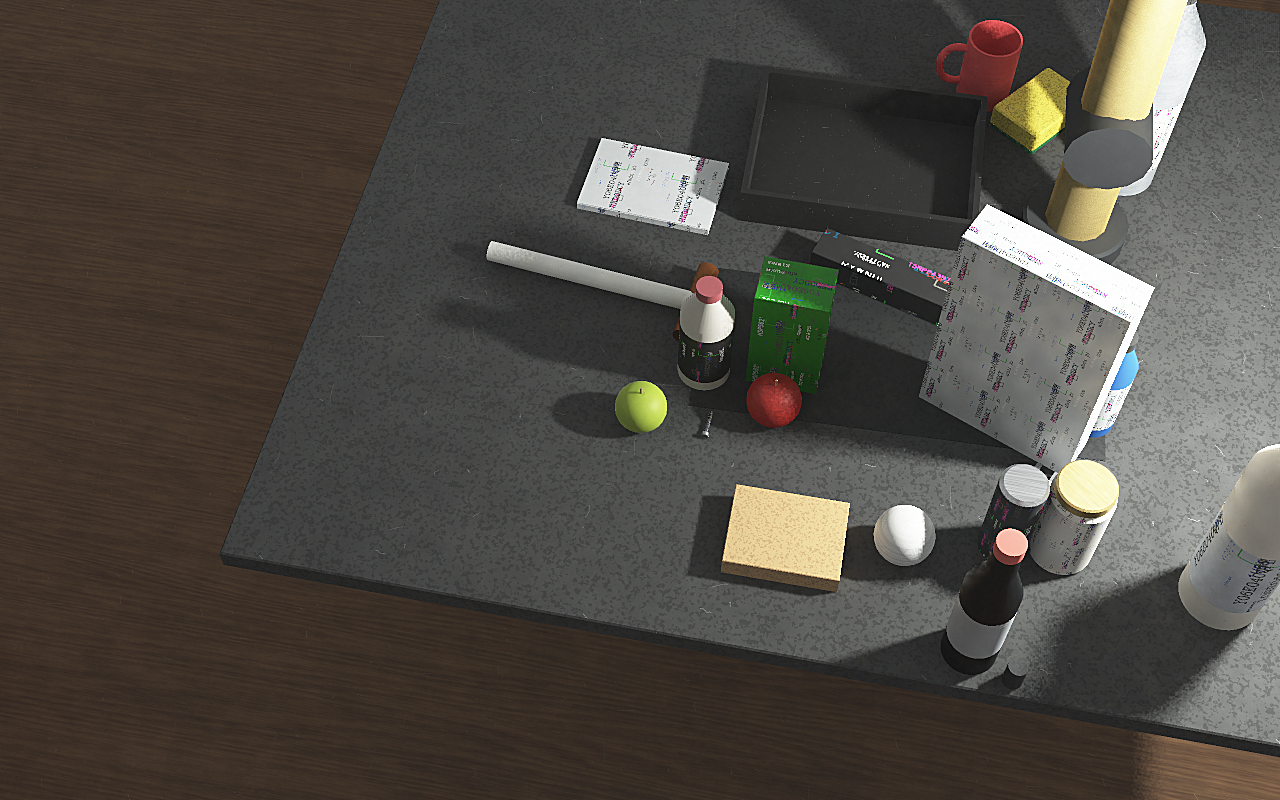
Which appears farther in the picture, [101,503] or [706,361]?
[101,503]

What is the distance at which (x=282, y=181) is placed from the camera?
2.989 m

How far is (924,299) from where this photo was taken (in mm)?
1907

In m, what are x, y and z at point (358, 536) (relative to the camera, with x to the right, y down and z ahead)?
(-0.314, 0.152, 1.759)

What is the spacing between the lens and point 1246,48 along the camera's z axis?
2216 millimetres

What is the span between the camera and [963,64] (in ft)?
6.944

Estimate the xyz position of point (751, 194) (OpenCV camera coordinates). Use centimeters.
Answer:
(14.0, -25.8, 198.3)

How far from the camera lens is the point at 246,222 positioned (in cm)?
293.0

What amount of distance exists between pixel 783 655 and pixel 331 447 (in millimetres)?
573

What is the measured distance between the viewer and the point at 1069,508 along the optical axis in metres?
1.635

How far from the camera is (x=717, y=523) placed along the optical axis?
177.2 centimetres

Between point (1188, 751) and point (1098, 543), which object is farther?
point (1188, 751)

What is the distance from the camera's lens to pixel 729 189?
2.058 m

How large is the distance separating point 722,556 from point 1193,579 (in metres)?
0.504

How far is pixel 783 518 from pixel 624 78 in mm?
738

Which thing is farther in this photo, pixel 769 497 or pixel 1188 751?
pixel 1188 751

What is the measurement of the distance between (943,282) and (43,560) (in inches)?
59.39
